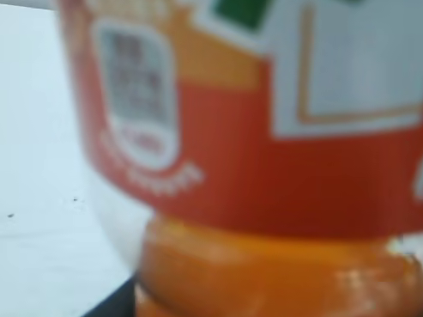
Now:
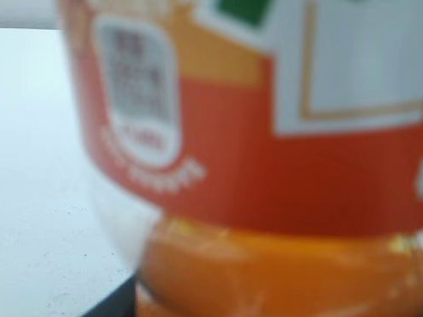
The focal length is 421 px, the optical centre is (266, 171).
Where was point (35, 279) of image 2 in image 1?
[122, 236]
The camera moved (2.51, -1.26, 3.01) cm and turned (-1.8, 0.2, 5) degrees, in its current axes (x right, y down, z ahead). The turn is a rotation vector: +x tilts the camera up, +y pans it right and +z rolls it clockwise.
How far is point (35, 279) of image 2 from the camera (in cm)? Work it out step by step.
In image 1: (122, 236)
Lens distortion: small
Corrected for the turn = (122, 236) rotated by (1.8, -0.2, -5) degrees = (127, 235)
Shift in x = 127 - 35 = 92 px
Pixels from centre = 127 - 266 = -139 px
Depth = (focal length * move right - pixels from centre * move ahead) / shift = (421 * 2.51 - (-139) * 3.01) / 92 = (1056.71 - (-418.39)) / 92 = 1475.1 / 92 = 16.0 cm
